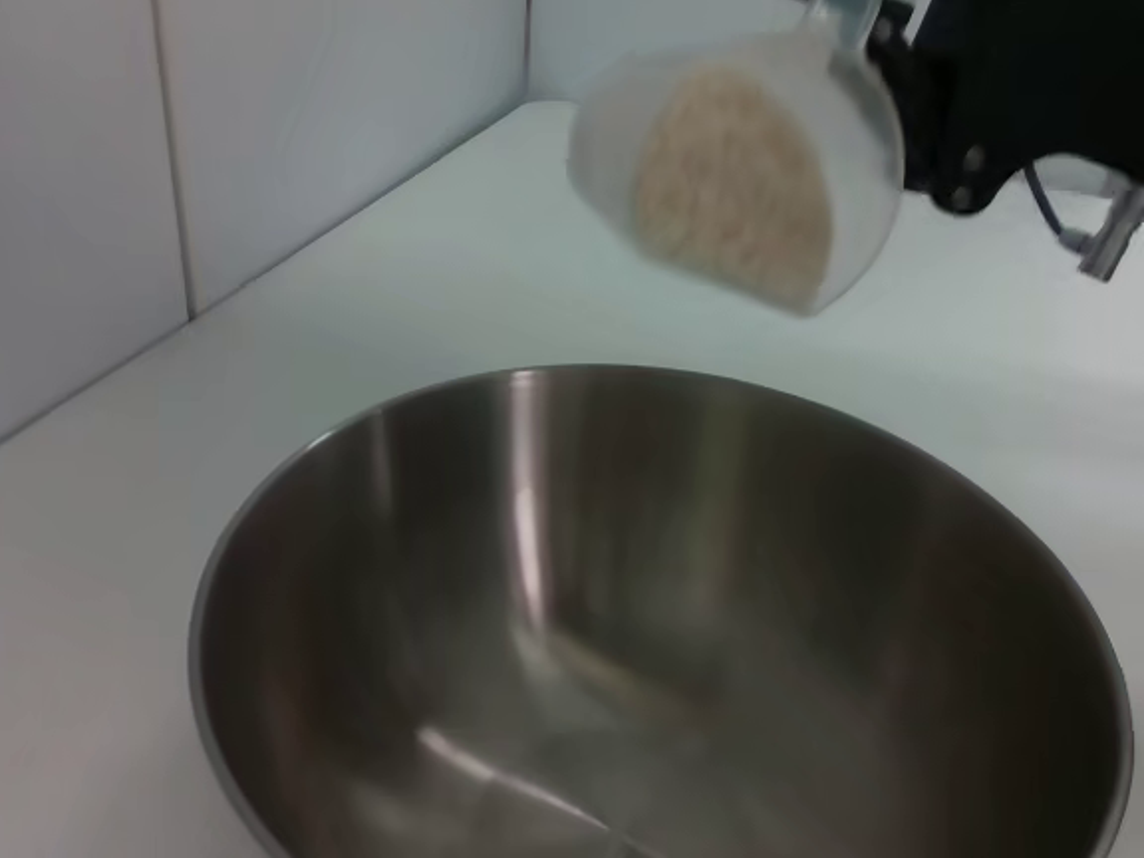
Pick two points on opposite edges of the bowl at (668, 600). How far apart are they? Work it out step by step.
Real size ≈ 21.8 cm
Edges: (195, 611), (1095, 611)
Size in the image = 1095 - 195 = 900 px
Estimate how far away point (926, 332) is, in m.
0.613
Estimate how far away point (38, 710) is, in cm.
38.7
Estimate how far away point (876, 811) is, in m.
0.349
